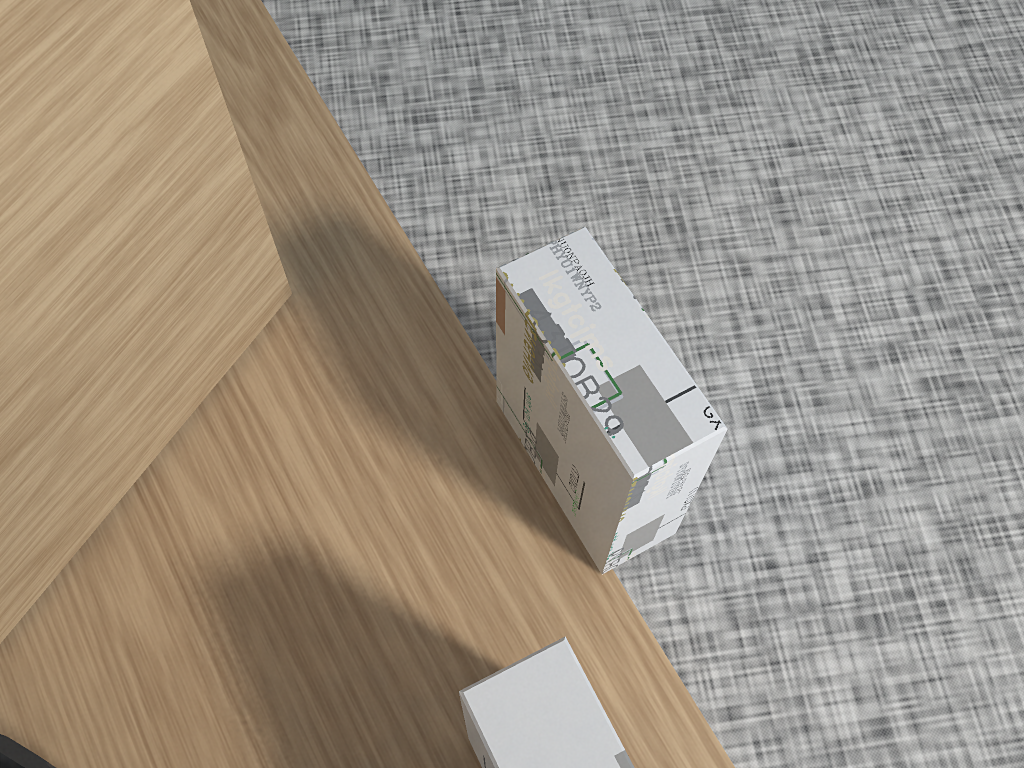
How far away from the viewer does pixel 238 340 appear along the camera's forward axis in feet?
1.181

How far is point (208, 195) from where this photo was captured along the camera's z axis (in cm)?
30.1

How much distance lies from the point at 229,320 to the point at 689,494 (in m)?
0.161

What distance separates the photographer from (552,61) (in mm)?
433

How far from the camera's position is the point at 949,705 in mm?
323

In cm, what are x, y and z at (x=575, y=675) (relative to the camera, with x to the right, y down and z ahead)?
(1.4, 6.7, 23.9)

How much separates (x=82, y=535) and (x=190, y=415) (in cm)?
5.2

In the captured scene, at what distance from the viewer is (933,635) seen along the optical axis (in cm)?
33.2

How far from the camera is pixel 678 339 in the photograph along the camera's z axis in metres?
0.378

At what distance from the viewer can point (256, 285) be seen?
35.2 cm

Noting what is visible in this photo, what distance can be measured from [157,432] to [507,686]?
6.47 inches

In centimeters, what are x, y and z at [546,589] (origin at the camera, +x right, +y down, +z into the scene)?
(1.1, 6.6, 33.5)

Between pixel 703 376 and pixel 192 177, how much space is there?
0.185 m

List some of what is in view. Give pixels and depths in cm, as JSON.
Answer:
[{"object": "box", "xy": [599, 399], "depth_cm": 26.7}]

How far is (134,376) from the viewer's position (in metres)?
0.314

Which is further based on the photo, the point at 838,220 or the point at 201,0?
the point at 201,0

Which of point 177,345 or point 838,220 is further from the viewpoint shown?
point 838,220
